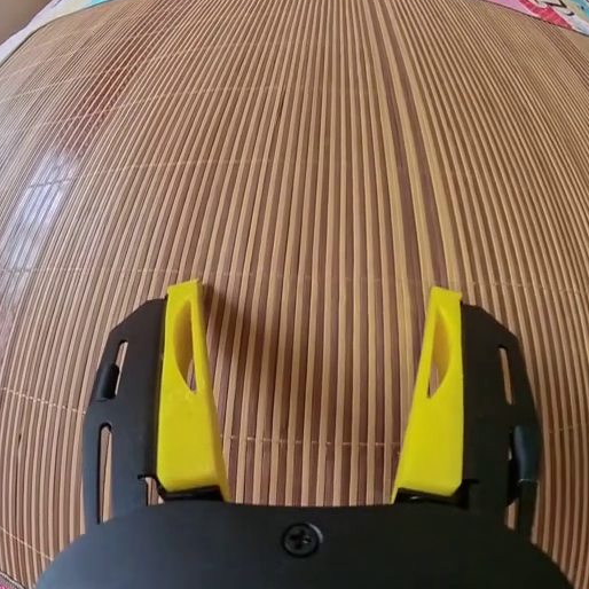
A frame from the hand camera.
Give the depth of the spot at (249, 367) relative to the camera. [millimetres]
166 mm or so.
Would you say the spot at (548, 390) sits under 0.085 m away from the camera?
no
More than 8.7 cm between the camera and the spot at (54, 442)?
yes
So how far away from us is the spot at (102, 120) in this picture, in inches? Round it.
About 10 in from the camera.
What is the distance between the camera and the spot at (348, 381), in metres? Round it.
0.16 m.
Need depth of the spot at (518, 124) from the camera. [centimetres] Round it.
I'd estimate 24 cm.
